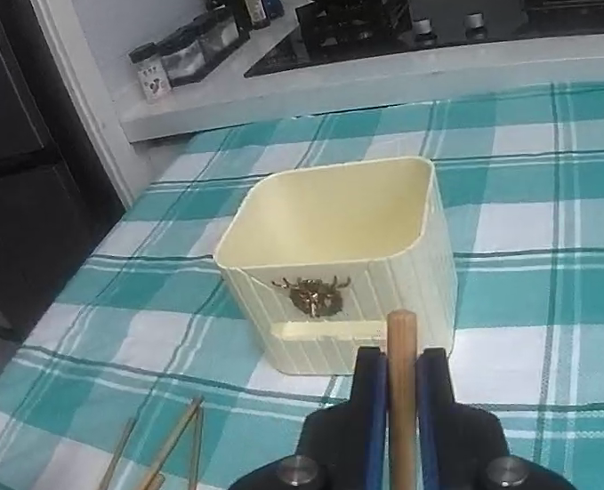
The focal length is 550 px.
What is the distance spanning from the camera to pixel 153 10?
3.507ft

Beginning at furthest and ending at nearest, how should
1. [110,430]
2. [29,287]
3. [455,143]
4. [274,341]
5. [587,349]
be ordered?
1. [29,287]
2. [455,143]
3. [110,430]
4. [274,341]
5. [587,349]

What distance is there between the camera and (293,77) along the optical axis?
0.882m

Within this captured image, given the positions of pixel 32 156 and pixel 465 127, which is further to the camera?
pixel 32 156

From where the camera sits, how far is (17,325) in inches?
69.15

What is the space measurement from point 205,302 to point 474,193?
311mm

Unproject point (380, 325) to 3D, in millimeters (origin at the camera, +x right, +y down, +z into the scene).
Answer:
(55, 57, 384)

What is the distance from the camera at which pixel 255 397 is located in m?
0.451

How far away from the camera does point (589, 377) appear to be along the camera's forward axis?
1.150ft

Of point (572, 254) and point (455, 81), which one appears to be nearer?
point (572, 254)

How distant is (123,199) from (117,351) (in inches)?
21.79

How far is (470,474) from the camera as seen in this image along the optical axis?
7.8 centimetres

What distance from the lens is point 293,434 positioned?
408 mm

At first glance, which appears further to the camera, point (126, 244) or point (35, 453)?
point (126, 244)

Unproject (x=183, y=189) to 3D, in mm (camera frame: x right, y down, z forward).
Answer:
(-178, -80, 804)

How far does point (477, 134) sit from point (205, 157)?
426mm

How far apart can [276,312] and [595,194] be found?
34.5 cm

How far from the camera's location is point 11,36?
87.8 cm

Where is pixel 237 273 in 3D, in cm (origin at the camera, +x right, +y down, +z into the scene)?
(-4.7, 2.0, 39.1)

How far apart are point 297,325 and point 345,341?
0.038 meters

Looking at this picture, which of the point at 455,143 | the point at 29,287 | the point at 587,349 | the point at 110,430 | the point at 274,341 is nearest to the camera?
the point at 587,349

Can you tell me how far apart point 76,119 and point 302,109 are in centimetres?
44.0

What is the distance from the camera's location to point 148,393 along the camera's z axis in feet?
1.623
